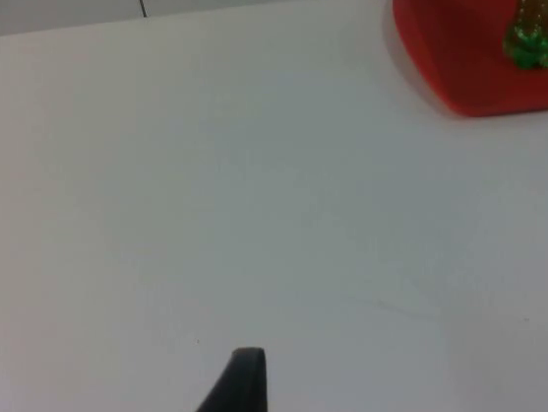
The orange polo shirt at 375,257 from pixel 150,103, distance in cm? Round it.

I can't find the orange polo shirt in this picture.

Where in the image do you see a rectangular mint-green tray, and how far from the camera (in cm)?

I can't tell, because I don't see any rectangular mint-green tray.

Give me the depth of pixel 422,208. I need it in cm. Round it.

52 cm.

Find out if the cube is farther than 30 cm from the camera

This image doesn't seem to have a cube in it.

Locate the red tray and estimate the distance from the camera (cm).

455,73, 62 cm

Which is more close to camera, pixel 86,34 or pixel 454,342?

Pixel 454,342.

